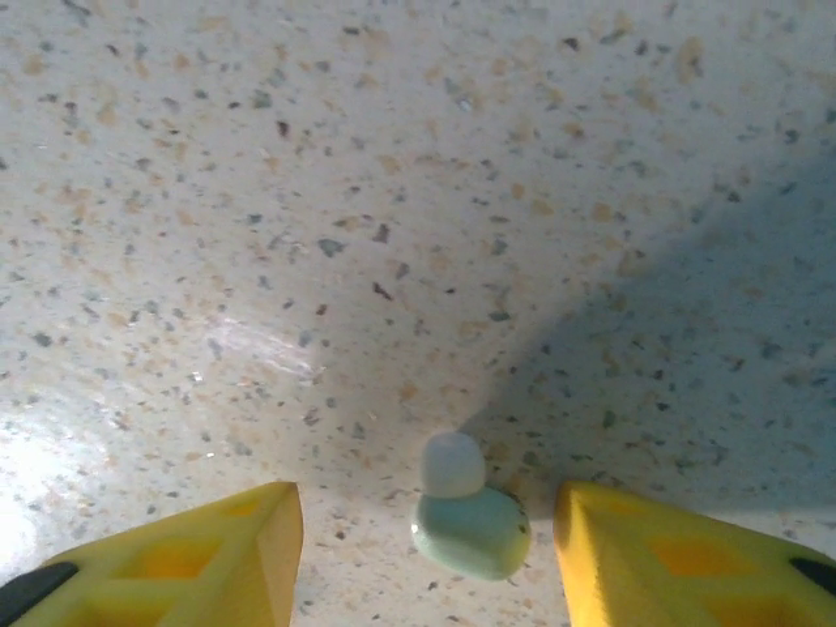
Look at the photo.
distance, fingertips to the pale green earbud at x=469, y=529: 0.9 cm
